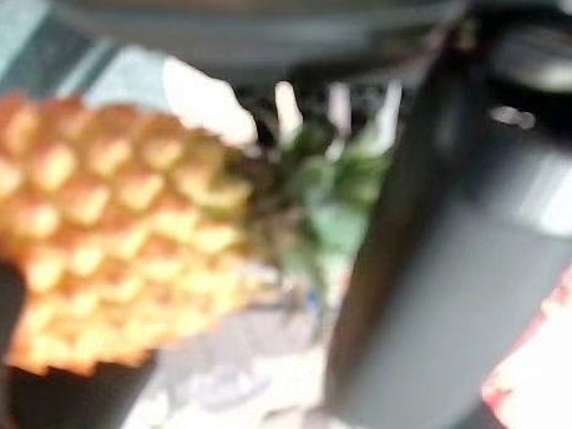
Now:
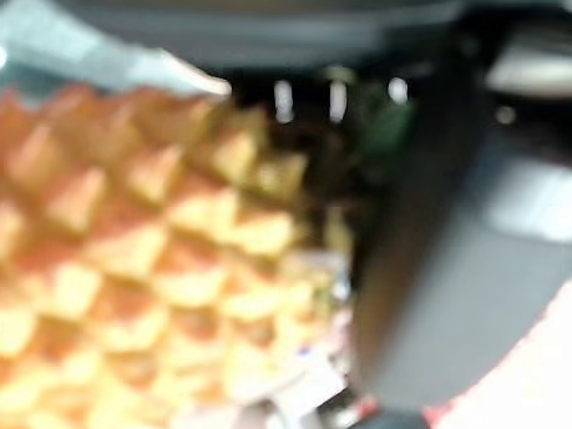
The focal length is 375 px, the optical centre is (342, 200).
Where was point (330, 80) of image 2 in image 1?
[318, 169]
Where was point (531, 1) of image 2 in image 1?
on the gripper
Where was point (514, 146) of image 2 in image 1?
on the gripper
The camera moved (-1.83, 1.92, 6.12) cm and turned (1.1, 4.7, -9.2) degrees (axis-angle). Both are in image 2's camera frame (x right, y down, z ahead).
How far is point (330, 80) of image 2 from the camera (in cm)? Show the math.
In image 1: (318, 169)
Lens distortion: small
Corrected for the turn = (318, 169) rotated by (-1.1, -4.7, 9.2) degrees = (292, 170)
Shift in y = 170 − 80 = 90 px
Pixels from centre = 170 − 200 = -30 px
Depth = (focal length × move down − pixels from centre × move ahead) ÷ shift = (375 × 1.92 − (-30) × 6.12) ÷ 90 = (720 − (-183.6)) ÷ 90 = 903.6 ÷ 90 = 10.0 cm
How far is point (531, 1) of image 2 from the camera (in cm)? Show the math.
In image 1: it moves with the camera, so can't triangulate
Estimated depth ≈ 4.6 cm
